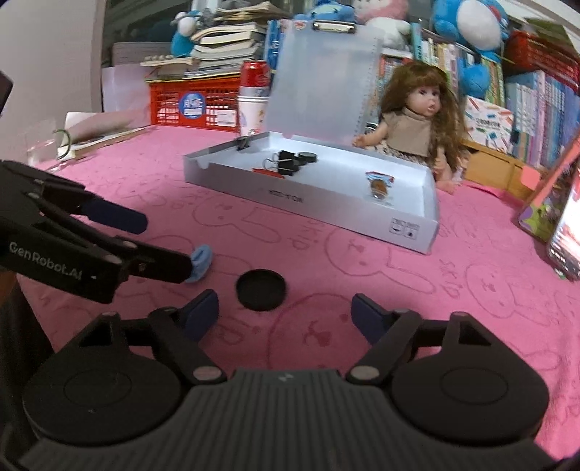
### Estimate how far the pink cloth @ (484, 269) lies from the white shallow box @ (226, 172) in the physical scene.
Around 29 cm.

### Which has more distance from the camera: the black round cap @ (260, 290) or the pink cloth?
That's the pink cloth.

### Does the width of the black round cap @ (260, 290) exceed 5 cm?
nope

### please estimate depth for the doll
Around 42 cm.

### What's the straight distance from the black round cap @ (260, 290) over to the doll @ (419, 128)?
roughly 42 cm

